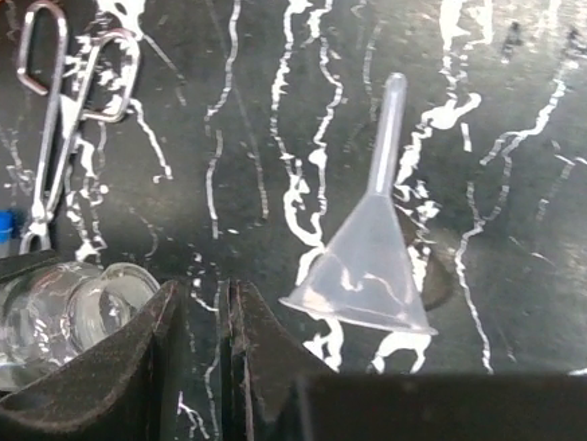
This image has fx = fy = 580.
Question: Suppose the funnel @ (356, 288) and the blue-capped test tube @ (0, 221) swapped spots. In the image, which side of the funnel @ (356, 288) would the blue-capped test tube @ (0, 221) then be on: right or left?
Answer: right

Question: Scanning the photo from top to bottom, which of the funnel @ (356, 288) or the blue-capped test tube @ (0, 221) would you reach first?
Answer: the blue-capped test tube

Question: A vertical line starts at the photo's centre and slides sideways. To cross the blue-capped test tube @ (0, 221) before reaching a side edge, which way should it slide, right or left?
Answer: left

